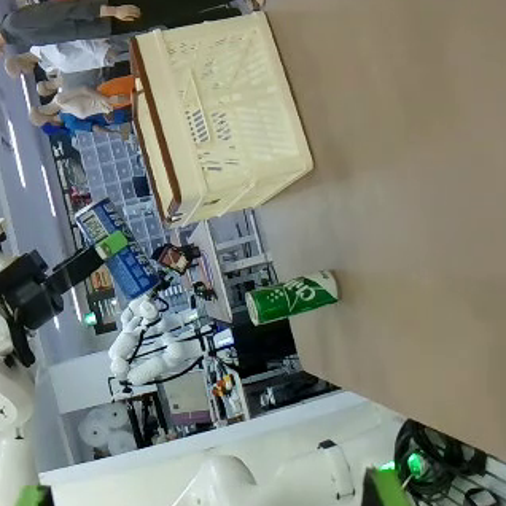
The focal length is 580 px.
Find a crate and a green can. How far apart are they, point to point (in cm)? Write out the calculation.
Crate: at (220, 131), depth ≈ 74.2 cm
Green can: at (309, 293), depth ≈ 79.2 cm
Gap across the image ≈ 25.0 cm
Depth gap = 79.2 - 74.2 = 5.0 cm
Straight-line distance = √(gap across the image² + depth gap²) = √(25.0² + 5.0²) = 25.5 cm
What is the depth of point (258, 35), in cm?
74.0
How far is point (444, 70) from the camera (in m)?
0.383
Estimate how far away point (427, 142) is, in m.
0.447
